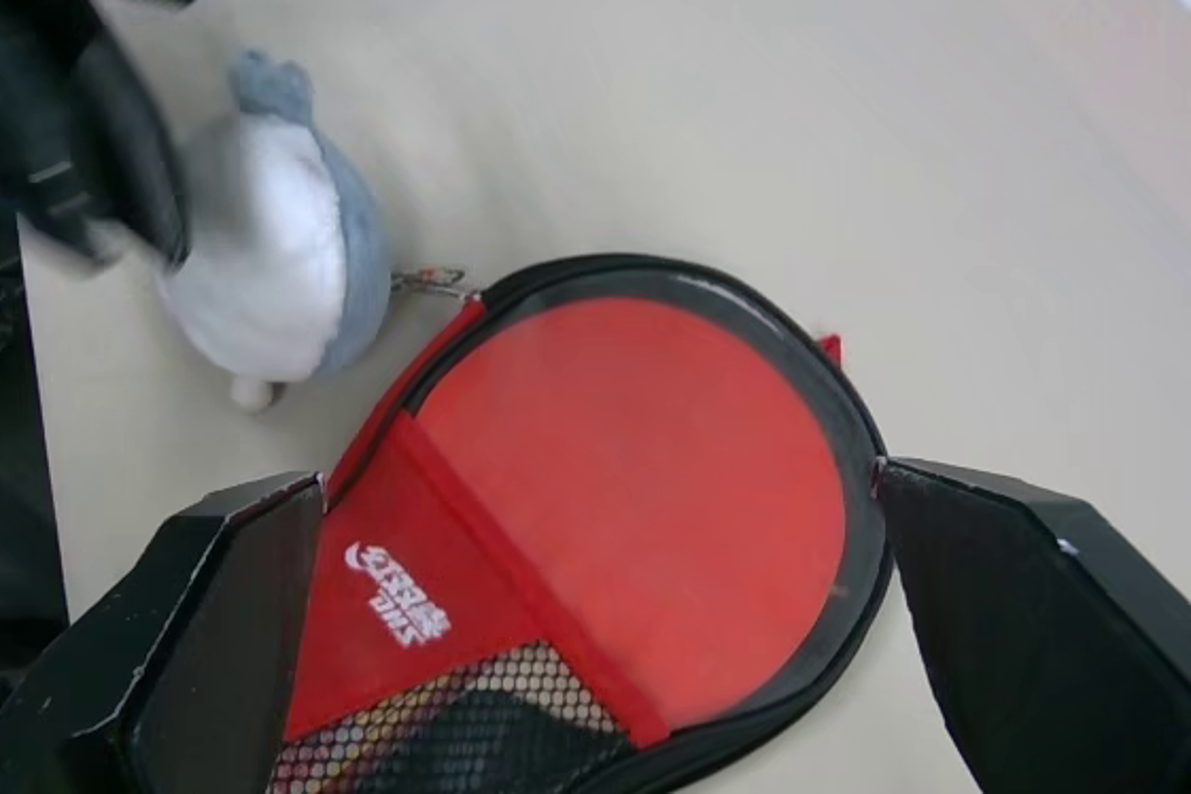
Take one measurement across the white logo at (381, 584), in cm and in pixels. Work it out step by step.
Actual span ≈ 3.7 cm
Opposite edges: (349, 548), (433, 641)
Span in pixels = √((433 − 349)² + (641 − 548)²) = 125 px
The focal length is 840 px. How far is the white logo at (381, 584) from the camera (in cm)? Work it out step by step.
Depth = focal length × actual span / span in pixels = 840 × 3.7 / 125 = 24.9 cm
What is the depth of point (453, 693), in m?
0.24
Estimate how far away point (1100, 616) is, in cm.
6.5
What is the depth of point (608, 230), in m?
0.35
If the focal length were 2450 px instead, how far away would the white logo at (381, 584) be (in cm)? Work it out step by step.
Depth = focal length × actual span / span in pixels = 2450 × 3.7 / 125 = 72.5 cm
